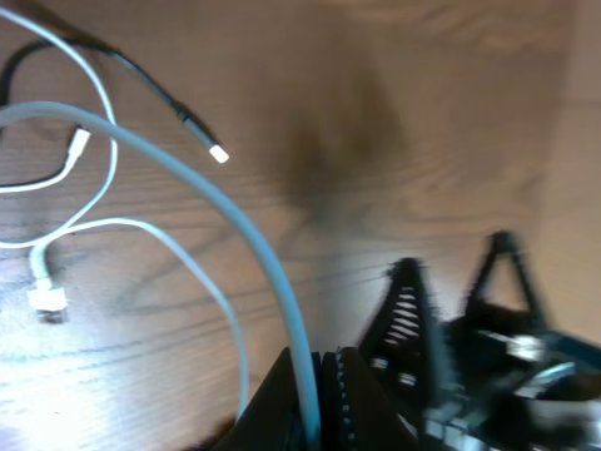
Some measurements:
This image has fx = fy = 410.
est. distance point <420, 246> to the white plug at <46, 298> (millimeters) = 396
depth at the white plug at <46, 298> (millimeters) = 270
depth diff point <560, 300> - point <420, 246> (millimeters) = 206
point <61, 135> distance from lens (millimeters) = 253
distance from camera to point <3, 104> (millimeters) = 233
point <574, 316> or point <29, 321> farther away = point <574, 316>
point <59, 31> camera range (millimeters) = 240
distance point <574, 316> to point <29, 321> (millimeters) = 802
